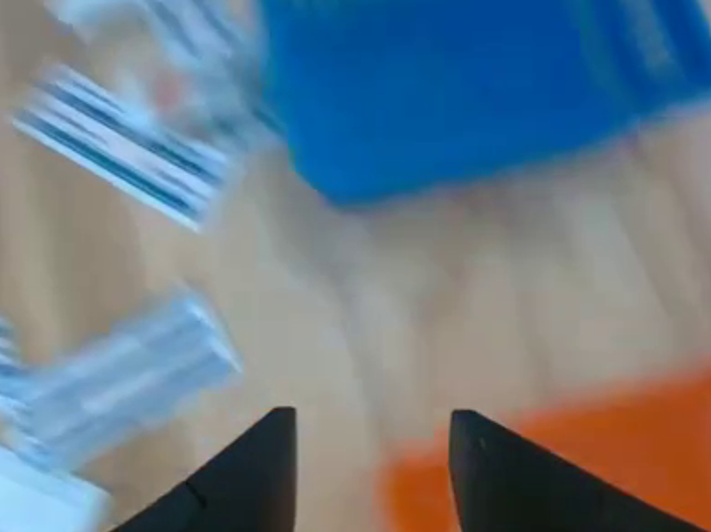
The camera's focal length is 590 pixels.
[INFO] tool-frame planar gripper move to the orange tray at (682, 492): Right by 13.6 cm and down by 9.1 cm.
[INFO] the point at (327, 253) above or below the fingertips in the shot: Above.
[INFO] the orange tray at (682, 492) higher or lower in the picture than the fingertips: Lower.
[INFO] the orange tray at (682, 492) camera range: 24.0 cm.
